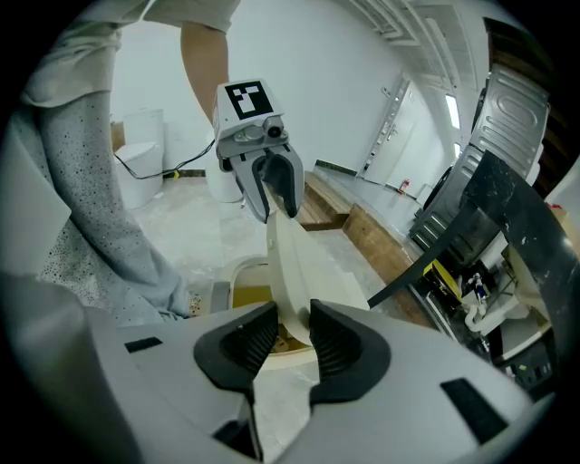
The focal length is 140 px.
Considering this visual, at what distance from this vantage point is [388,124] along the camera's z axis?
1.673 meters

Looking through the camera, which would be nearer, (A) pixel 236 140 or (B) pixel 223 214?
(A) pixel 236 140

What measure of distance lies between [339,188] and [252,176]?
150.5cm

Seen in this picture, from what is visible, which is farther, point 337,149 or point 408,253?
point 337,149

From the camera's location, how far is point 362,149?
1947 millimetres

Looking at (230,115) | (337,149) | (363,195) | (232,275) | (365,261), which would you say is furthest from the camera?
(337,149)

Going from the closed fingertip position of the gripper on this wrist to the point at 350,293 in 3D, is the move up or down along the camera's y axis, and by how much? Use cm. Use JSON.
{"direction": "down", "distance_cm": 7.8}

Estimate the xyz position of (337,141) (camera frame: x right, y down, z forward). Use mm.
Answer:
(657, -1342, 1720)

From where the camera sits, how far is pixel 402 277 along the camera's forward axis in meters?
0.401

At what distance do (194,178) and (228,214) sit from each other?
76.2 centimetres

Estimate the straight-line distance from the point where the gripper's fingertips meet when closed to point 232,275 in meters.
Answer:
0.170

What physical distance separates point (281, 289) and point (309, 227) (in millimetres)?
986

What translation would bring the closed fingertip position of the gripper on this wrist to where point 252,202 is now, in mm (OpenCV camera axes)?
(-44, -94, 65)

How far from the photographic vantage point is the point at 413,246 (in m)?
0.854

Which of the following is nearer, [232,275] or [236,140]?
[236,140]

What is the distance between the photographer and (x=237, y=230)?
900mm

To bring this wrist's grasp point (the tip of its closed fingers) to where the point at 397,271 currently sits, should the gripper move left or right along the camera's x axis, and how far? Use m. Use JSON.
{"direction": "right", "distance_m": 0.754}

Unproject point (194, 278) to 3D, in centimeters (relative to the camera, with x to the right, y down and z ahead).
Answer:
(-47.9, 21.6, 57.8)

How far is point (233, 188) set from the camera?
1014mm

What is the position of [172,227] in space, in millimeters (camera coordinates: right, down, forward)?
(-791, -51, 747)

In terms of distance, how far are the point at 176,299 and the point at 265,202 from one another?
1.714ft

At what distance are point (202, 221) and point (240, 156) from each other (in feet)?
2.898

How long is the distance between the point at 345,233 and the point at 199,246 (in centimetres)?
117.9

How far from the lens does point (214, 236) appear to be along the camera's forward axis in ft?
2.621

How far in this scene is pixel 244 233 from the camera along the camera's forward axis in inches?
35.37

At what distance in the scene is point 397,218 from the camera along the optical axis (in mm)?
1240

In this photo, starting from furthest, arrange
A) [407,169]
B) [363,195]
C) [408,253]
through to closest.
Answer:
[407,169] > [363,195] > [408,253]
